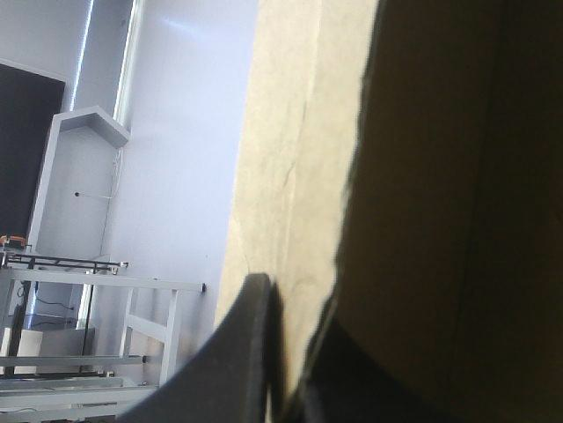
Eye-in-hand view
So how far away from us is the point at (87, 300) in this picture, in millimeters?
2883 millimeters
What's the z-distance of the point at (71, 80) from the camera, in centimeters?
306.6 centimeters
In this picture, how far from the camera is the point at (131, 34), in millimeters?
3309 millimeters
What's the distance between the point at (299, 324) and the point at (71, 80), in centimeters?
340.7 centimeters
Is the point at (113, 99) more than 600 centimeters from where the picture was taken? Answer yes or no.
no
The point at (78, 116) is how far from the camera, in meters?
2.866 meters
